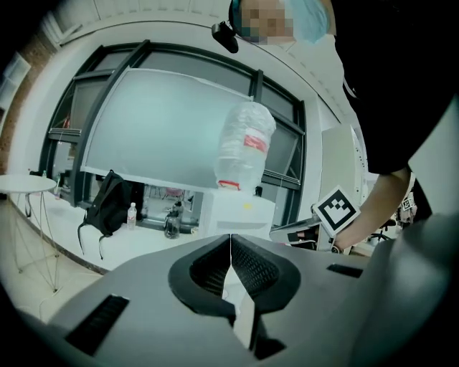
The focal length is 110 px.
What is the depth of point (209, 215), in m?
0.412
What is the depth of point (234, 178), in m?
0.507
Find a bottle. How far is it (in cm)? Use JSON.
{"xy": [249, 126], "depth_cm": 47.7}
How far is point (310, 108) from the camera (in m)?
1.295
